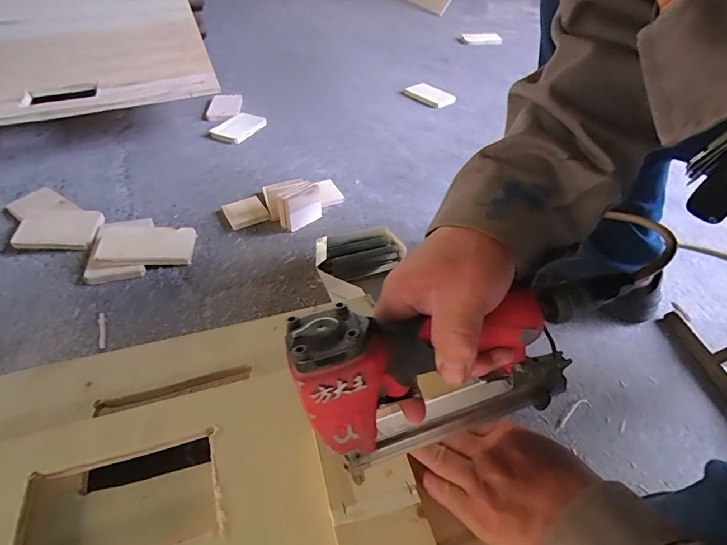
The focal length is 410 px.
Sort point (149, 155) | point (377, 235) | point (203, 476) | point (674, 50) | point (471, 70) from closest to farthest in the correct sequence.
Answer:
point (674, 50) → point (203, 476) → point (377, 235) → point (149, 155) → point (471, 70)

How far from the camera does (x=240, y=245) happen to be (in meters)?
0.744

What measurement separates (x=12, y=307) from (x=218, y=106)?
699mm

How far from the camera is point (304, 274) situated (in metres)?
0.697

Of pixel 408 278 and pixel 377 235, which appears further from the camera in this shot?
pixel 377 235

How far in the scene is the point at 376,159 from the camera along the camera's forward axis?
961 millimetres

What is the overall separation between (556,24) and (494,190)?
0.158 metres

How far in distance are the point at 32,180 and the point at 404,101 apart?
0.964 metres

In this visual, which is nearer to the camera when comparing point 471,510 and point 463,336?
point 463,336

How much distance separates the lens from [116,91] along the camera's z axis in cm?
88.4

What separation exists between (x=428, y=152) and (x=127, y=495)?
906 mm

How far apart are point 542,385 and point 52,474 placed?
0.423 meters

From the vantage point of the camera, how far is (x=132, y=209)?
0.812 m

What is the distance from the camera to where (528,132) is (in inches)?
11.10

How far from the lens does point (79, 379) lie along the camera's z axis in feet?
1.407

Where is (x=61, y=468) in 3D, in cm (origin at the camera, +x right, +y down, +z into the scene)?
(-26.4, 17.2, 35.5)

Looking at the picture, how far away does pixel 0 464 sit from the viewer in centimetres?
35.3

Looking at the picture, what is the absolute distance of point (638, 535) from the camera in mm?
231

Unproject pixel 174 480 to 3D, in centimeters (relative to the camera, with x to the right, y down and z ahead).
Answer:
(-17.1, 18.8, 36.6)

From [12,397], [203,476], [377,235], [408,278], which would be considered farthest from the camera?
[377,235]

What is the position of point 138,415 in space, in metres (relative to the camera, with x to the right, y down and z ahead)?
(-0.212, 0.135, 0.383)

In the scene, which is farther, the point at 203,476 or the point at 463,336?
the point at 203,476

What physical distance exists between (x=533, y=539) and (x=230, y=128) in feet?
3.373
